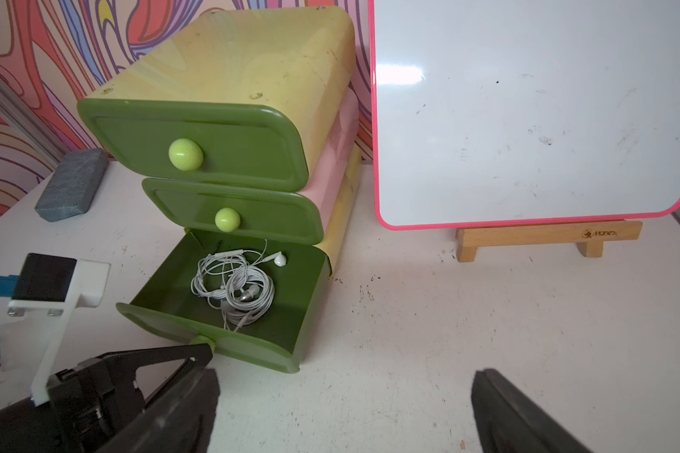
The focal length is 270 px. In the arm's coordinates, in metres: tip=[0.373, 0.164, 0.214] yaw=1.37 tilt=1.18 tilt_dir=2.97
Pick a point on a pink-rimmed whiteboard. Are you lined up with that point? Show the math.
Pink-rimmed whiteboard: at (545, 105)
Going straight down, the gripper lands at: (365, 445)
Error right in the picture ≈ 0.200 m
Error up in the picture ≈ 0.254 m
Picture right, in the arm's axes = (cos(yaw), sin(yaw)) = (cos(1.37), sin(1.37)) = (0.199, 0.980)
Picture up, in the arm's axes = (-sin(yaw), cos(yaw)) = (-0.980, 0.199)
Move = error right × picture right + error up × picture up = 0.200 × (0.199, 0.980) + 0.254 × (-0.980, 0.199) = (-0.209, 0.247) m
New position = tip + move = (0.373, 0.164) + (-0.209, 0.247) = (0.164, 0.411) m
Distance to move = √((-0.209)² + 0.247²) = 0.324 m
Lined up (within 0.02 m)? 0.324 ≥ 0.02, so no
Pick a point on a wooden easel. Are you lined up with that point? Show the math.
Wooden easel: at (588, 234)
Going straight down, the gripper lands at: (365, 445)
Error right in the picture ≈ 0.262 m
Error up in the picture ≈ 0.179 m
Picture right, in the arm's axes = (cos(yaw), sin(yaw)) = (cos(1.37), sin(1.37)) = (0.199, 0.980)
Picture up, in the arm's axes = (-sin(yaw), cos(yaw)) = (-0.980, 0.199)
Move = error right × picture right + error up × picture up = 0.262 × (0.199, 0.980) + 0.179 × (-0.980, 0.199) = (-0.123, 0.292) m
New position = tip + move = (0.373, 0.164) + (-0.123, 0.292) = (0.250, 0.456) m
Distance to move = √((-0.123)² + 0.292²) = 0.317 m
Lined up (within 0.02 m)? 0.317 ≥ 0.02, so no
